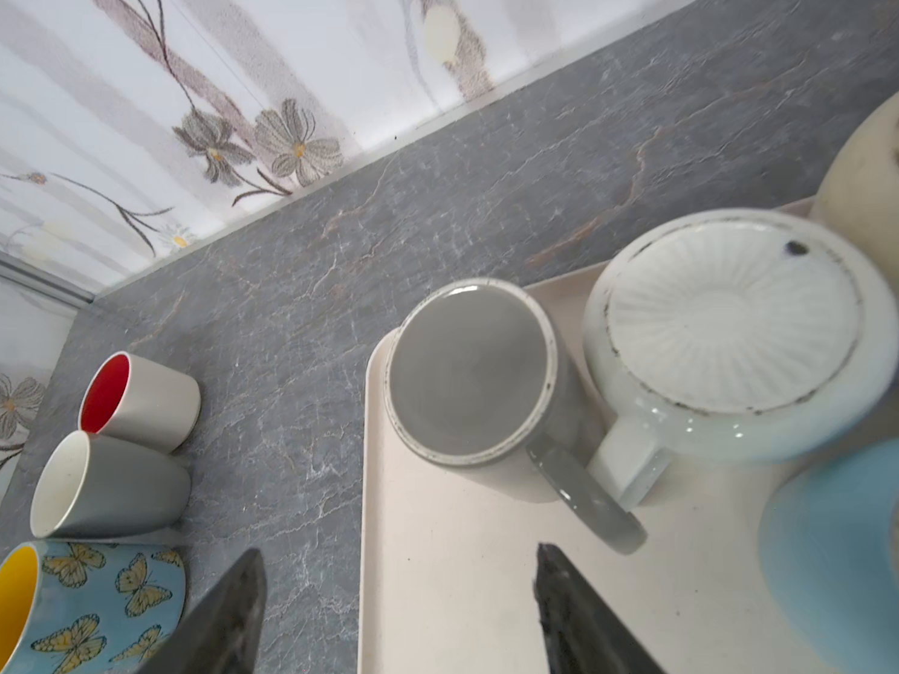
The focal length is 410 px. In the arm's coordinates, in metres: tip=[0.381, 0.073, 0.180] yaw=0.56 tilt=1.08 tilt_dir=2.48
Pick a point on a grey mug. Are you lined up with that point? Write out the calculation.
Grey mug: at (470, 367)
Where the gripper would land if lowered vertically: (563, 578)
Gap right in the image ≈ 0.003 m
Gap up in the image ≈ 0.069 m
Image right, in the arm's axes = (cos(yaw), sin(yaw)) = (cos(0.56), sin(0.56)) = (0.847, 0.531)
Image up, in the arm's axes = (-sin(yaw), cos(yaw)) = (-0.531, 0.847)
Move = gap right · image right + gap up · image up = 0.003 · (0.847, 0.531) + 0.069 · (-0.531, 0.847) = (-0.034, 0.060) m
New position = tip + move = (0.381, 0.073) + (-0.034, 0.060) = (0.347, 0.133) m
Distance to move = √((-0.034)² + 0.060²) = 0.069 m
Lined up (within 0.02 m)? 0.069 ≥ 0.02, so no
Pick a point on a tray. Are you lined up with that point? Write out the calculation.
Tray: at (431, 618)
Where the gripper would land if lowered vertically: (563, 578)
Gap right in the image ≈ -0.079 m
Gap up in the image ≈ -0.019 m
Image right, in the arm's axes = (cos(yaw), sin(yaw)) = (cos(0.56), sin(0.56)) = (0.847, 0.531)
Image up, in the arm's axes = (-sin(yaw), cos(yaw)) = (-0.531, 0.847)
Move = gap right · image right + gap up · image up = -0.079 · (0.847, 0.531) + (-0.019) · (-0.531, 0.847) = (-0.057, -0.058) m
New position = tip + move = (0.381, 0.073) + (-0.057, -0.058) = (0.324, 0.015) m
Distance to move = √((-0.057)² + (-0.058)²) = 0.081 m
Lined up (within 0.02 m)? 0.081 ≥ 0.02, so no
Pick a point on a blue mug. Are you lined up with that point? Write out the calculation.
Blue mug: at (872, 556)
Where the gripper would land if lowered vertically: (563, 578)
Gap right in the image ≈ 0.099 m
Gap up in the image ≈ 0.003 m
Image right, in the arm's axes = (cos(yaw), sin(yaw)) = (cos(0.56), sin(0.56)) = (0.847, 0.531)
Image up, in the arm's axes = (-sin(yaw), cos(yaw)) = (-0.531, 0.847)
Move = gap right · image right + gap up · image up = 0.099 · (0.847, 0.531) + 0.003 · (-0.531, 0.847) = (0.082, 0.055) m
New position = tip + move = (0.381, 0.073) + (0.082, 0.055) = (0.463, 0.128) m
Distance to move = √(0.082² + 0.055²) = 0.099 m
Lined up (within 0.02 m)? 0.099 ≥ 0.02, so no
